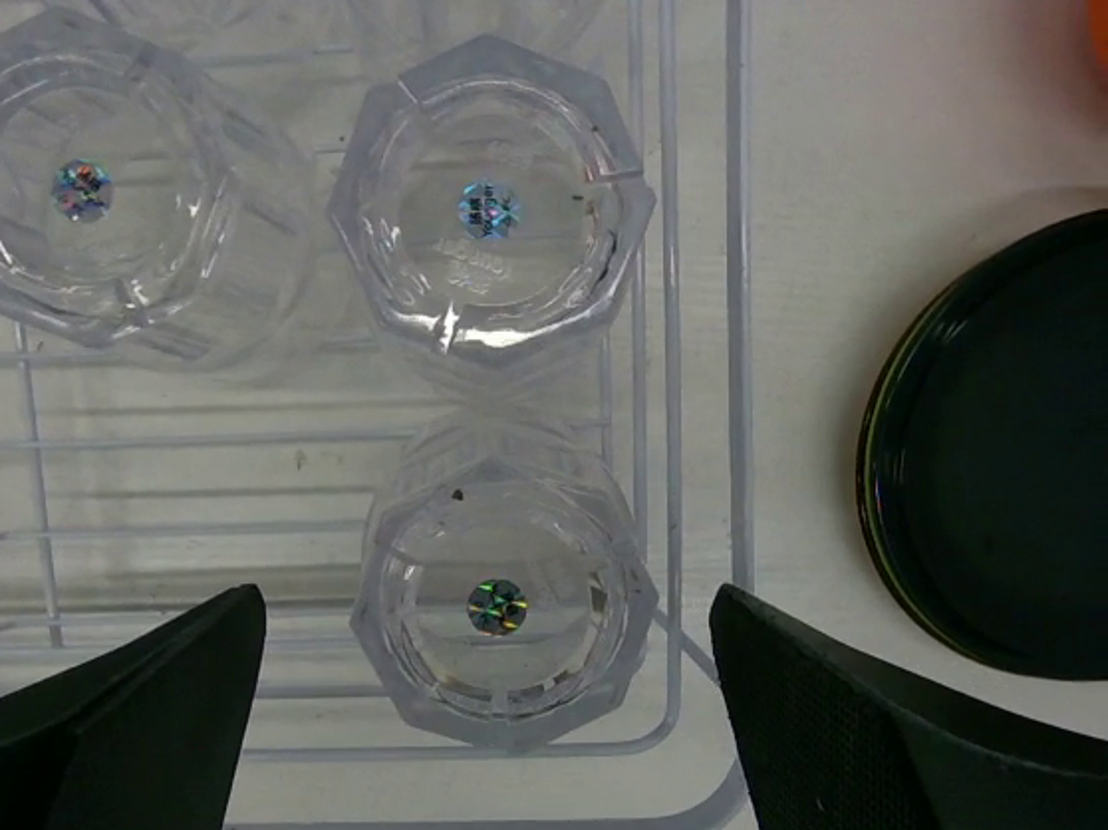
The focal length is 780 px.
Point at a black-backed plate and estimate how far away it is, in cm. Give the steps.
Location: (981, 457)
Edges: (982, 263), (982, 660)
Span in the image = 660 - 263 = 397 px
Actual span ~ 12.9 cm
Depth = focal length * actual span / span in the image = 780 * 12.9 / 397 = 25.3 cm
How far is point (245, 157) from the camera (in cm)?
16.6
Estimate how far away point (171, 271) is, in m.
0.163
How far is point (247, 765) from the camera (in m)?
0.299
